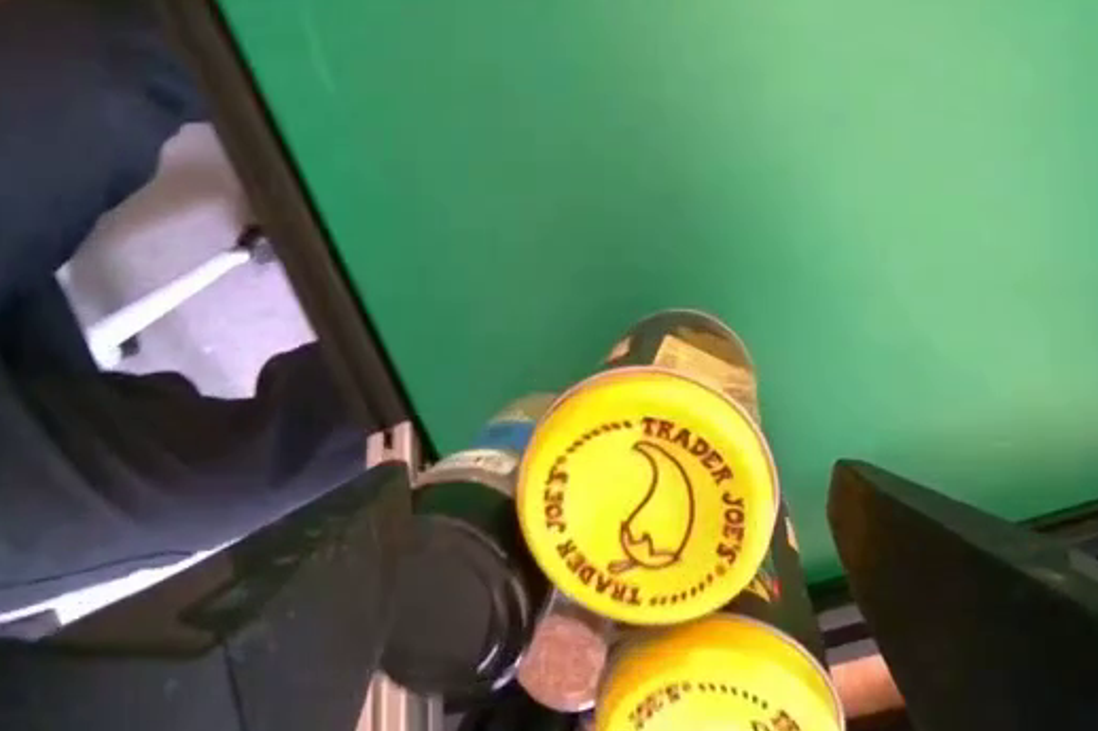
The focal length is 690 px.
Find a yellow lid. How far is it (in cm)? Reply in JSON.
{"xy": [647, 475], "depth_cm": 12.9}
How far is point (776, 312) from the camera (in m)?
0.22
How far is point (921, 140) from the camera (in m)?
0.20
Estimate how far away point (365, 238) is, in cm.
24.3
